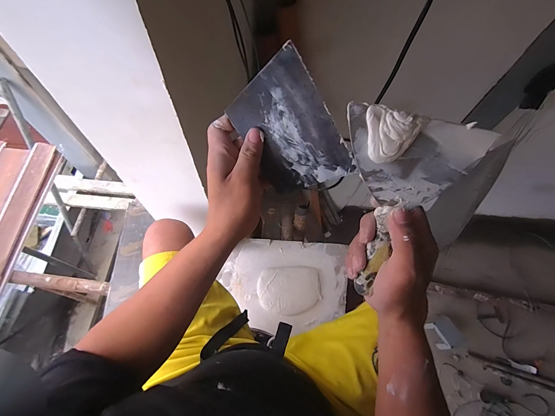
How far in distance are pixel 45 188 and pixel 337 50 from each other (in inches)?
63.71

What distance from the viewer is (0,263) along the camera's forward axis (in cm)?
104.8

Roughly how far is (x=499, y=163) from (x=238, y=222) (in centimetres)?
166.4

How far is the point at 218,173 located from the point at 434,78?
1.900 m

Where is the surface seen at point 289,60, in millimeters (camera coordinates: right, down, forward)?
(12, -150, 291)

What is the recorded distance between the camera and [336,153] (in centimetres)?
32.3

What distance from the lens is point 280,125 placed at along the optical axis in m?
0.319

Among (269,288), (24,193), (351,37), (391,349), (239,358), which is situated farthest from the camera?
(351,37)

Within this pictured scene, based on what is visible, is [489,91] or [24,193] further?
[489,91]

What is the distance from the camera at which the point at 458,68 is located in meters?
1.650

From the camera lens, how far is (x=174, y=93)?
1.679ft

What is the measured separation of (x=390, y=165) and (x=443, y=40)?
1.758m

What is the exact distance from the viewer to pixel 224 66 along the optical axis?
0.551m

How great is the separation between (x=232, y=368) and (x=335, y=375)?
22.6 cm

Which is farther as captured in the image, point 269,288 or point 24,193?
point 24,193

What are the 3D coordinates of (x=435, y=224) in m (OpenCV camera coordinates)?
(0.876, 0.092, 1.583)

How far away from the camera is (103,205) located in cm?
241.9

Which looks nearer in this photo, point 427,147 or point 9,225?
point 427,147

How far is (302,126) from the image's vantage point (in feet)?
1.035

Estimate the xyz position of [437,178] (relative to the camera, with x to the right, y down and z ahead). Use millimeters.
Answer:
(160, -30, 287)

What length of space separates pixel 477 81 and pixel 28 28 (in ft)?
6.619

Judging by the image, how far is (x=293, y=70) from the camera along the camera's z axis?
0.295 metres

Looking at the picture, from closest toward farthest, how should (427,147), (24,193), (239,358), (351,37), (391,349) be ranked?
(427,147) < (391,349) < (239,358) < (24,193) < (351,37)
